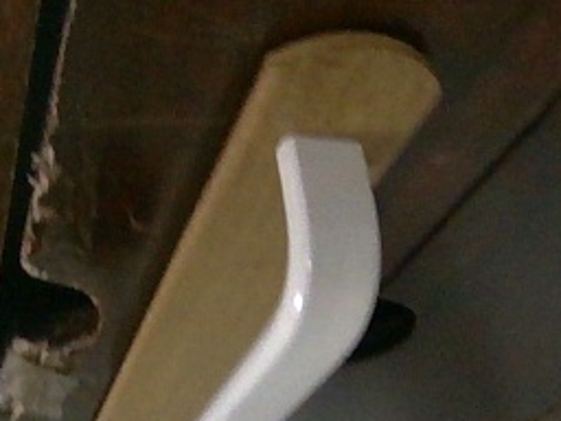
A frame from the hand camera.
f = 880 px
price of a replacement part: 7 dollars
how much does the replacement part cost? 7 dollars
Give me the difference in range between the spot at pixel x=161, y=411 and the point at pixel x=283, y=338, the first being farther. 94 millimetres
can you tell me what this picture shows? it shows a bent, glossy white piece in front of a flat tan strip with a rounded end, over a dark brown surface with a rough, chipped edge on the left.
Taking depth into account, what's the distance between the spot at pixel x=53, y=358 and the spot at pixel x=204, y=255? 61 millimetres
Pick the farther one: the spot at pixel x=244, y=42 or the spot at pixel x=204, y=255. the spot at pixel x=204, y=255
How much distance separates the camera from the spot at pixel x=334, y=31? 126 millimetres
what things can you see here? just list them a curved white piece, a flat tan strip, a dark brown surface
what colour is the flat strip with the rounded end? it's a tan, yellowish-brown colour.
